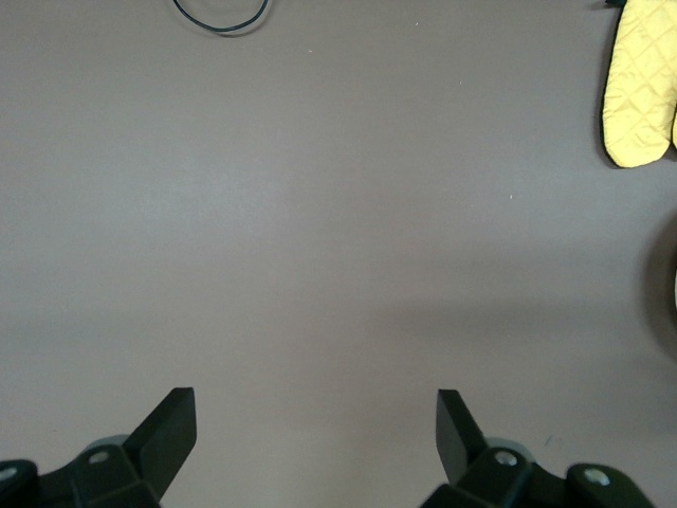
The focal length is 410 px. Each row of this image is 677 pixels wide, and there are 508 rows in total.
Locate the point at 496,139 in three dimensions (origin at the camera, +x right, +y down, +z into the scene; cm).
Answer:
(22.5, -17.3, 59.2)

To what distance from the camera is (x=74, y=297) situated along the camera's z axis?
614mm

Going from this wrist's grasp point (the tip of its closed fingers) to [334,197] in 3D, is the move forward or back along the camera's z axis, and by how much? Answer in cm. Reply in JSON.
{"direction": "forward", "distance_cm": 43.5}

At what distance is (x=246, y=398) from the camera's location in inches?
24.59

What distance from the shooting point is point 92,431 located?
63.1 centimetres

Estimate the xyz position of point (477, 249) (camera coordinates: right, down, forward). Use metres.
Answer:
(0.200, -0.014, 0.605)

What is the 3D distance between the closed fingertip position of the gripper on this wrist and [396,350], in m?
0.468

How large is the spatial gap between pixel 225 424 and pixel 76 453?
0.240m

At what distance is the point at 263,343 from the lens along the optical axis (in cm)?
61.7

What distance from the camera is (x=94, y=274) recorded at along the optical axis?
2.004 feet

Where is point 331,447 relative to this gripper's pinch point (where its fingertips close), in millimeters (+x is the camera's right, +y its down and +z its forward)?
(-5, 229, 466)

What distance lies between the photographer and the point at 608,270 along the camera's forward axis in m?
0.607

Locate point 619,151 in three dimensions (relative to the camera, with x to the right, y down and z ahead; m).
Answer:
(0.396, -0.152, 0.580)

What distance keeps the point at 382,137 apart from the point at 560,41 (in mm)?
287

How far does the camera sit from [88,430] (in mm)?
631

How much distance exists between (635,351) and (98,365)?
81.7 cm

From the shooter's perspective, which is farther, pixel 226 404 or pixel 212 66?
pixel 226 404

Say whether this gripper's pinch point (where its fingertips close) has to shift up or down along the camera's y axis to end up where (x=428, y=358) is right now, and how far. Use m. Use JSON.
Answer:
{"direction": "down", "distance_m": 0.088}

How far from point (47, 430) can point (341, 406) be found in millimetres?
459

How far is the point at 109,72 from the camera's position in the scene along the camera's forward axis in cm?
58.7

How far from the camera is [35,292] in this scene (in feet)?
2.012

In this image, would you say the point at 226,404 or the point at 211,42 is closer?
the point at 211,42

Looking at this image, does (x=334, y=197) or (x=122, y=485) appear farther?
(x=334, y=197)

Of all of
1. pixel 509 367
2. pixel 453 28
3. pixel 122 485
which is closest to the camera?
pixel 122 485

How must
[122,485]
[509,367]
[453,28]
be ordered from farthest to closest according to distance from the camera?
[509,367] > [453,28] > [122,485]

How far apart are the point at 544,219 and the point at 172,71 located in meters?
0.582

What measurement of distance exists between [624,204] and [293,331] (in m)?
0.525
